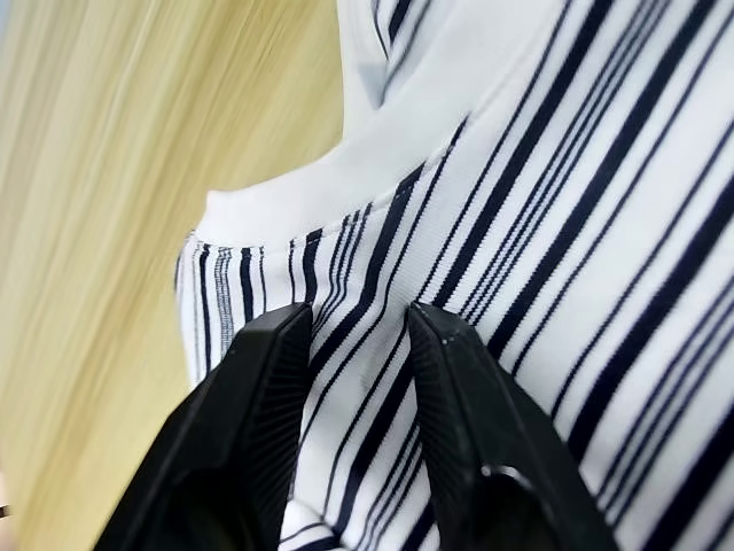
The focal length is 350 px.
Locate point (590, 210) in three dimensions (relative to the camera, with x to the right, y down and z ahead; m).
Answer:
(0.046, -0.018, 0.073)

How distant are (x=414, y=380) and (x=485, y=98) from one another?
73 millimetres

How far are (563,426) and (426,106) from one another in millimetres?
84

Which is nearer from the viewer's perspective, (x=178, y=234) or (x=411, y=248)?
(x=411, y=248)

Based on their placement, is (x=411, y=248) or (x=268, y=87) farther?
(x=268, y=87)

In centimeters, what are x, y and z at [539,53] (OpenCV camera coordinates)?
(3.8, -5.5, 7.8)

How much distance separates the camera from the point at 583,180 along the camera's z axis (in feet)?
0.242

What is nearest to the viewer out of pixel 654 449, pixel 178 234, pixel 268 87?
pixel 654 449

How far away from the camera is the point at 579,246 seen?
0.240 feet

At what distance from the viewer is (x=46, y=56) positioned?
322 millimetres

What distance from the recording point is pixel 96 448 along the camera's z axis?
0.198 m

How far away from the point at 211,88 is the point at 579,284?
16.3cm

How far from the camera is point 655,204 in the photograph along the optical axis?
66 millimetres

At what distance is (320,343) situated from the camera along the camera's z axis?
0.352 feet

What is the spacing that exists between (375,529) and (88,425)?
0.667ft

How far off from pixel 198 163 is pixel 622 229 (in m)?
0.158

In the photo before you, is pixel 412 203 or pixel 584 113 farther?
pixel 412 203

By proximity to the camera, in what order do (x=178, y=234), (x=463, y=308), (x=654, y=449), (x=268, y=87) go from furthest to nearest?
(x=178, y=234) > (x=268, y=87) > (x=463, y=308) > (x=654, y=449)

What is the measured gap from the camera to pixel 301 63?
12.1 cm

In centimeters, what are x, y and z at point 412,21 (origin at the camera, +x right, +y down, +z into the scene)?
(1.2, -7.6, 9.6)

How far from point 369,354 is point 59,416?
0.852 ft

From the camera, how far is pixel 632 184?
69 millimetres

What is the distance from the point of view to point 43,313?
0.266 metres
